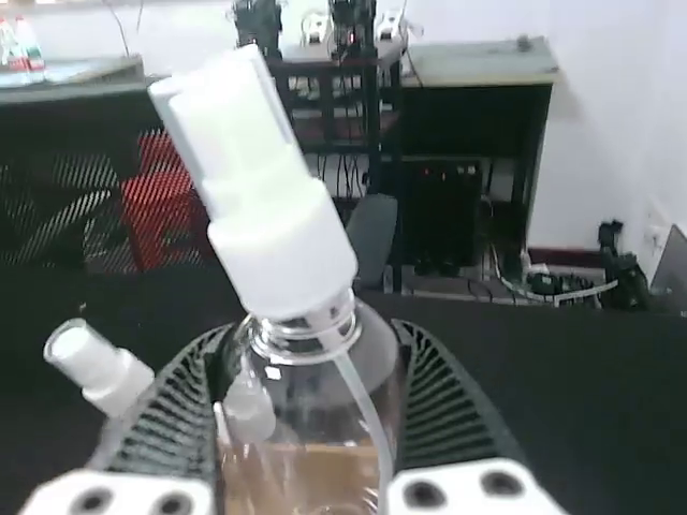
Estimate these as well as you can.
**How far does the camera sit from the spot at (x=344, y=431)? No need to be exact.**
11 centimeters

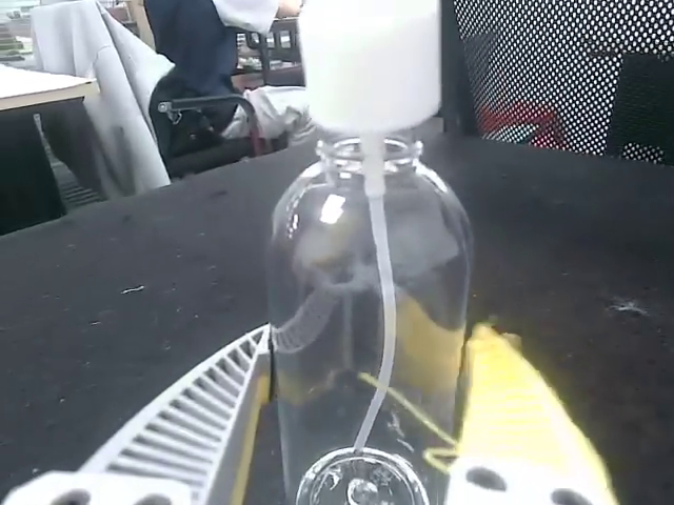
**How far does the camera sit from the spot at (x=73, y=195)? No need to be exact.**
114 centimeters

